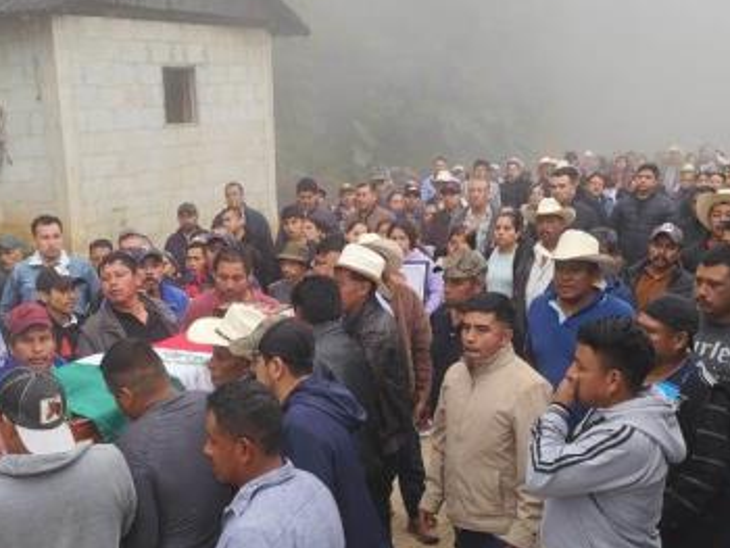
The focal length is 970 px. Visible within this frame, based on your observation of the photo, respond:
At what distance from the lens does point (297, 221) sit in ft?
25.6

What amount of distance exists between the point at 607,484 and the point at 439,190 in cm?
877

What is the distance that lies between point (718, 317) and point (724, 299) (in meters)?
0.11

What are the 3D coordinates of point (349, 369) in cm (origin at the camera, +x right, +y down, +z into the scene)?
(-8, 44, 444)

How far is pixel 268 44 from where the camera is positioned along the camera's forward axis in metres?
17.3

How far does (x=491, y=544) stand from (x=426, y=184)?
9.79 meters

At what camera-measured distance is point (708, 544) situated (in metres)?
4.23

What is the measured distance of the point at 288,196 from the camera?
24763 millimetres

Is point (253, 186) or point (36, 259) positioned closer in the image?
point (36, 259)

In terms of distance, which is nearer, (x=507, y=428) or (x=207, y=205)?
(x=507, y=428)

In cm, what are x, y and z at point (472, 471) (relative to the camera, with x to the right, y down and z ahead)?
(44, 82, 404)

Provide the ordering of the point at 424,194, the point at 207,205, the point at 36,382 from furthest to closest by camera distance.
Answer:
the point at 207,205
the point at 424,194
the point at 36,382

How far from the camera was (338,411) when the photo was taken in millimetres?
3395

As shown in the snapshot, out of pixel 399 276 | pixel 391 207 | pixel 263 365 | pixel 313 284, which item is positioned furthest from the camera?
pixel 391 207

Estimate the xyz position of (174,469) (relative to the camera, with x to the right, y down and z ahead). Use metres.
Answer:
(-0.65, 0.67, 3.20)

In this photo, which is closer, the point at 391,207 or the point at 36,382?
the point at 36,382

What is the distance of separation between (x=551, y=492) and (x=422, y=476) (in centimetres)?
234

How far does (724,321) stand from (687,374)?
2.01 feet

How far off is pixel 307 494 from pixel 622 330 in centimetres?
113

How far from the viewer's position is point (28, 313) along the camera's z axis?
4.86m

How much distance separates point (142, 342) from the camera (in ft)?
11.2

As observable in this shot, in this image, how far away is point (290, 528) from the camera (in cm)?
250

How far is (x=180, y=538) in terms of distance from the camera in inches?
126
